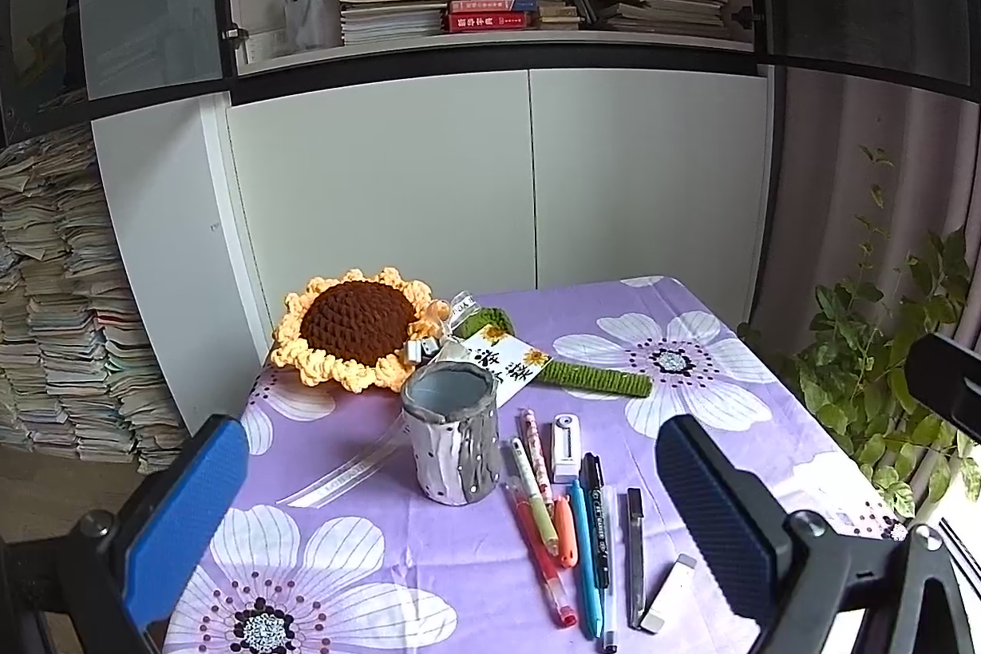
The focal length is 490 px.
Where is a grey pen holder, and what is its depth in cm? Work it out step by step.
Location: (451, 437)
Endpoints: (406, 435), (496, 429)
Size in pixels = sqrt((496 - 406)^2 + (435 - 429)^2) = 90 px
Real size ≈ 6.7 cm
Distance from the camera = focal length * real size / size in pixels = 490 * 6.7 / 90 = 36.5 cm
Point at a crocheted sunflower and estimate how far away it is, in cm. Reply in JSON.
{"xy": [356, 329], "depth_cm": 51.8}
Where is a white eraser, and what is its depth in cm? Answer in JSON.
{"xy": [667, 592], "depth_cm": 26.0}
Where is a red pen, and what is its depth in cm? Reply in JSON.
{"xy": [539, 552], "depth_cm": 31.5}
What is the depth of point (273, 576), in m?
0.300
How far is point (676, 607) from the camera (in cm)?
25.7
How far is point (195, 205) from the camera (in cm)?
74.4
